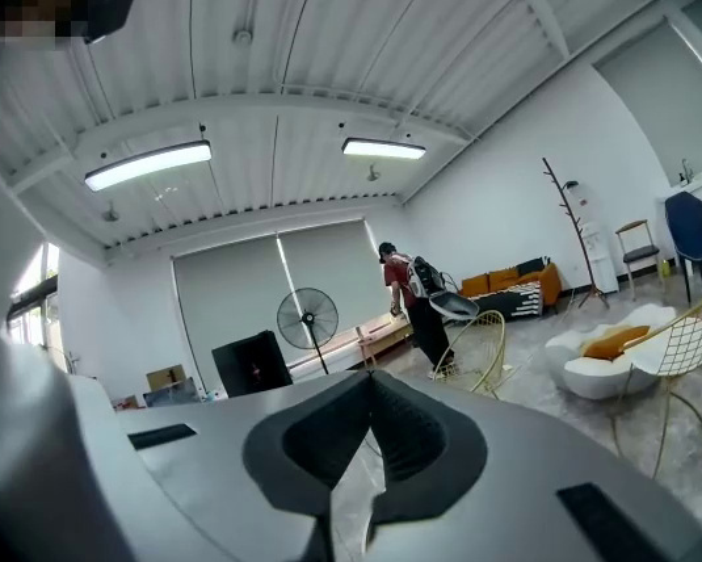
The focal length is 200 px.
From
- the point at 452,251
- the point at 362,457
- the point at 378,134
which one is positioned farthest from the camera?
the point at 452,251

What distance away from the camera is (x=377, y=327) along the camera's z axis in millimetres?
3551

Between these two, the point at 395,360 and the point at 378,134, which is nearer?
the point at 378,134

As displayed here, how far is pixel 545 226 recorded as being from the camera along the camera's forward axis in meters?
1.865

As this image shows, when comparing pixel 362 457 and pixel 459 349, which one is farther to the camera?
pixel 459 349

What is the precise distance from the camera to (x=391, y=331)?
2.754 m

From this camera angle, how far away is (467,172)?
263.5cm

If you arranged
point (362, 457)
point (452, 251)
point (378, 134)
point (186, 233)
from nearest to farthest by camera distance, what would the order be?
point (362, 457) < point (378, 134) < point (186, 233) < point (452, 251)

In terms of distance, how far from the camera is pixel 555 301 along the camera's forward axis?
1.695 meters

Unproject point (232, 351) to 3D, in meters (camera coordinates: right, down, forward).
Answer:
(-0.902, 0.534, 1.380)

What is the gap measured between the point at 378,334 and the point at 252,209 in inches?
107.41

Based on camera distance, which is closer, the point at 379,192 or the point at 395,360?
the point at 395,360

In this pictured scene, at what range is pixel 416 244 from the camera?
13.223 ft

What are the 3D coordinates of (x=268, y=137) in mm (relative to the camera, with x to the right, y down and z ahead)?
(-885, -1466, 1720)

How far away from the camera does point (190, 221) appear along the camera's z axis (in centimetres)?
248.3

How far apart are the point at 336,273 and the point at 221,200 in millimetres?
2125

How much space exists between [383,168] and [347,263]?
5.731 feet

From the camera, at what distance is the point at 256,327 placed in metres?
2.886

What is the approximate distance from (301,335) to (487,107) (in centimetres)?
407.8

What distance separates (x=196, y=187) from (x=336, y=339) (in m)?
2.950

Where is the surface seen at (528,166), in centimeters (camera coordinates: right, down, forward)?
(232.3, -152.7, 180.2)

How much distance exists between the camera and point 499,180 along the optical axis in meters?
2.239

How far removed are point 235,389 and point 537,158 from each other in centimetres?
413.2
